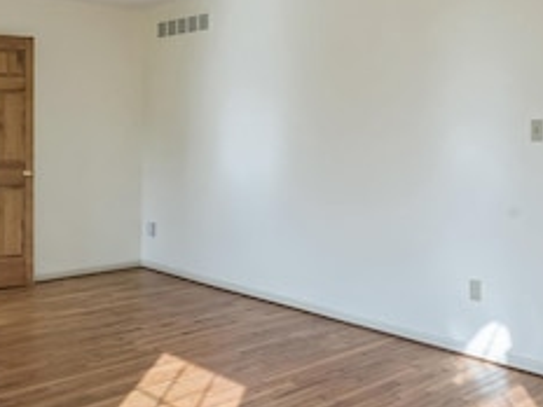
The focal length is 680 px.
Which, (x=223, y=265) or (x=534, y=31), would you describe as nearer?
(x=534, y=31)

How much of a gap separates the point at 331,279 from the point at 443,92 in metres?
1.64

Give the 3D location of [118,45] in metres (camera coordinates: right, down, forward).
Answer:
(-1.53, -1.57, 6.55)

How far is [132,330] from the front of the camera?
475 centimetres

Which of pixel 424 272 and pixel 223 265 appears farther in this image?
pixel 223 265

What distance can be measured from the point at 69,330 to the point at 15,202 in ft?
5.74

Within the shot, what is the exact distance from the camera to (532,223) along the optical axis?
4.01m

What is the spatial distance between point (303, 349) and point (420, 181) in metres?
1.32

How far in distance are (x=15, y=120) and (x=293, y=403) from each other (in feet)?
12.3

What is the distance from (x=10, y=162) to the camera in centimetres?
586

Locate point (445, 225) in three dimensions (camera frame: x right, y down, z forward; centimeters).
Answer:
(109, 12, 442)

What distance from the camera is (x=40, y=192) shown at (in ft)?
20.2

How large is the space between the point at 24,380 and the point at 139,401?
73 centimetres

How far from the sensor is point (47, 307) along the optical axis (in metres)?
5.31

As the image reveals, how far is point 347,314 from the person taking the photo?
5.06 m

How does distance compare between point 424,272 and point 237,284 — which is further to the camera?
point 237,284

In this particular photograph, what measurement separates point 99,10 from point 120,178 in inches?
65.5

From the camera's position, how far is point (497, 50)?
4.08 metres

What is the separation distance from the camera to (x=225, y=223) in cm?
601

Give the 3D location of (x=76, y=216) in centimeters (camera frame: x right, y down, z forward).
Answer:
(-187, 11, 642)

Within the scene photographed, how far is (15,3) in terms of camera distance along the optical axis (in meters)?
5.81
